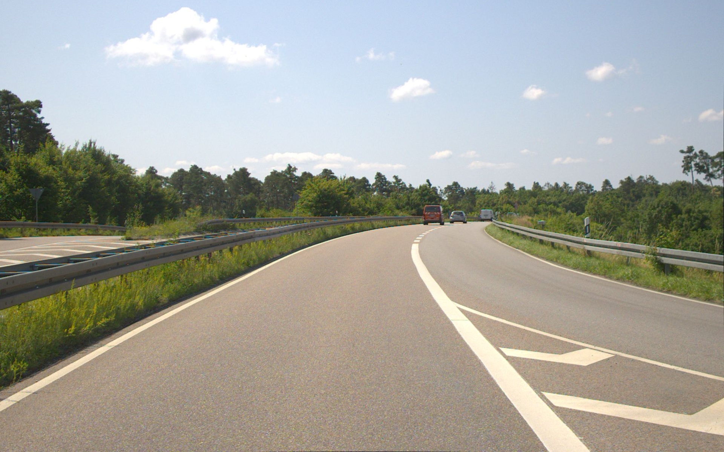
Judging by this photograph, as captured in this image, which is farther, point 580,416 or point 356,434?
point 580,416

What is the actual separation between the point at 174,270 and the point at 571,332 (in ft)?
28.3

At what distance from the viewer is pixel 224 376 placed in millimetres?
11393

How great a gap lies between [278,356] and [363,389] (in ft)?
8.06

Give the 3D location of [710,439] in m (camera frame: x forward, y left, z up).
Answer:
(8.46, -2.30, -1.42)

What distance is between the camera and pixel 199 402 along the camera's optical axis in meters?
9.83

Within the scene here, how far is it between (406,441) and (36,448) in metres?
2.34

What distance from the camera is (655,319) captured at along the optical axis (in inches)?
722

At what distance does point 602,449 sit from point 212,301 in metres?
12.8

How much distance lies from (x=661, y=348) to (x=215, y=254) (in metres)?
15.8

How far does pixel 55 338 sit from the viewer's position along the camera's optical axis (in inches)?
517

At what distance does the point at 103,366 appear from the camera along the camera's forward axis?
12021mm

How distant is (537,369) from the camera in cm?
1201

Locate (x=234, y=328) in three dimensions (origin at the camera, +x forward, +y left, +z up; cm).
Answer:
(1573, 152, -129)

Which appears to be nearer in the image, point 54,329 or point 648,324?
point 54,329

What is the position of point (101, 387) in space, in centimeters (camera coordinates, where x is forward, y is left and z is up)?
(1066, 213, -136)

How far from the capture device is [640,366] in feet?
40.6

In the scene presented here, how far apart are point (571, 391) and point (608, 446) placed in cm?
255

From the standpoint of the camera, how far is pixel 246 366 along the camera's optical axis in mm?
12184

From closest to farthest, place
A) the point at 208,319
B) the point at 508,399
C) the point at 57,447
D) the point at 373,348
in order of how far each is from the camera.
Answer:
the point at 57,447 → the point at 508,399 → the point at 373,348 → the point at 208,319

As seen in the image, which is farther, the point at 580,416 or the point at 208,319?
the point at 208,319

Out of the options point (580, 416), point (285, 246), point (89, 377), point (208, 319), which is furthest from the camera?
point (285, 246)

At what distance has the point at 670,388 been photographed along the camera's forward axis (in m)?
10.9
